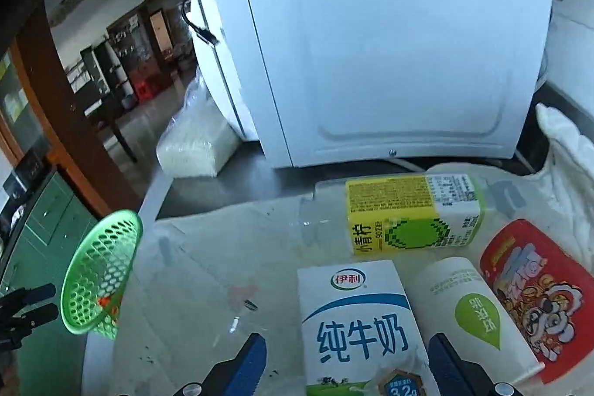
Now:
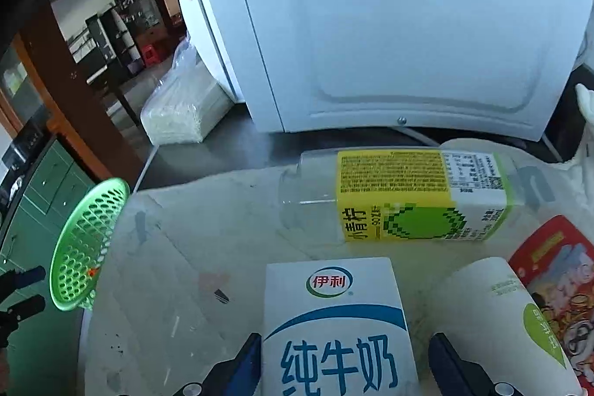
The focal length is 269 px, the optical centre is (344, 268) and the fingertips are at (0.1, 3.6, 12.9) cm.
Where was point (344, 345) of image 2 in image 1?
[364, 323]
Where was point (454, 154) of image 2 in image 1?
[436, 177]
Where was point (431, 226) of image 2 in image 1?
[422, 236]
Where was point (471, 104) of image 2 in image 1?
[449, 133]
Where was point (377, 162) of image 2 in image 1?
[377, 187]
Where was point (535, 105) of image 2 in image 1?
[504, 127]
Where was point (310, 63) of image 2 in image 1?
[316, 105]
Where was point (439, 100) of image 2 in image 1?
[422, 132]
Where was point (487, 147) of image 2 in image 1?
[464, 168]
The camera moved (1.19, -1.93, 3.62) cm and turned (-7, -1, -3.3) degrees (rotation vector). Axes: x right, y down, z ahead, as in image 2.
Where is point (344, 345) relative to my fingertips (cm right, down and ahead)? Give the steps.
Match in image 1: (364, 323)
Lens distortion: small
With the camera's turn undone = (364, 323) rotated by (7, 1, 3.3) degrees = (366, 291)
Disparity in y = 291 - 345 = -54 px
Pixels from centre = 291 - 268 = 23 px
Depth = (focal length · move down - pixels from centre · move ahead) / disparity = (269 · (-1.93) - 23 · 3.62) / (-54) = (-519.17 - 83.26) / (-54) = -602.43 / (-54) = 11.2 cm
Right of the camera = (x - centre x) · depth / focal length = (344 - 344) · 11.2 / 269 = 0.0 cm
Down from the camera = (y - centre y) · depth / focal length = (345 - 268) · 11.2 / 269 = 3.2 cm
From the fingertips = (right, down, depth) - fingertips = (0.0, 3.2, 11.2) - (0.1, 3.6, 12.9) = (-0.1, -0.4, -1.7) cm
Between the fingers? yes
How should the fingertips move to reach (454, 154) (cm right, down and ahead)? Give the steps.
Match in image 1: (436, 177)
Lens distortion: too large to triangulate
Depth by eye ≈ 13.7 cm
Right of the camera ≈ 6.4 cm
Down from the camera ≈ -6.6 cm
From the fingertips = (right, down, depth) - fingertips = (6.4, -6.6, 13.7) - (0.1, 3.6, 12.9) = (6.3, -10.2, 0.8) cm
Between the fingers? no
